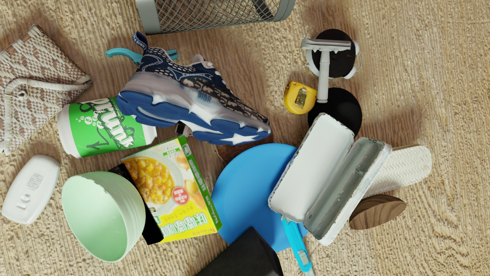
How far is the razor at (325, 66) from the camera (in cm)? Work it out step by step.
Edges: (324, 39), (324, 103)
Physical span across the view: about 11.9 cm
Apparent span = 103 - 39 = 64 px
Focal length: about 350 px
Distance = focal length * physical span / apparent span = 350 * 11.9 / 64 = 65.1 cm
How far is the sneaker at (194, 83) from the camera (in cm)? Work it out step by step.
Edges: (129, 78), (271, 133)
Physical span across the view: about 24.8 cm
Apparent span = sqrt((271 - 129)^2 + (133 - 78)^2) = 152 px
Distance = focal length * physical span / apparent span = 350 * 24.8 / 152 = 57.1 cm
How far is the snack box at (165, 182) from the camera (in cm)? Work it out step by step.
Edges: (152, 146), (191, 237)
Physical span across the view: about 16.9 cm
Apparent span = sqrt((191 - 152)^2 + (237 - 146)^2) = 99 px
Distance = focal length * physical span / apparent span = 350 * 16.9 / 99 = 59.7 cm
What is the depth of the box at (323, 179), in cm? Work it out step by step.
Edges: (384, 142), (320, 243)
Physical span across the view: about 21.1 cm
Apparent span = sqrt((384 - 320)^2 + (243 - 142)^2) = 120 px
Distance = focal length * physical span / apparent span = 350 * 21.1 / 120 = 61.5 cm
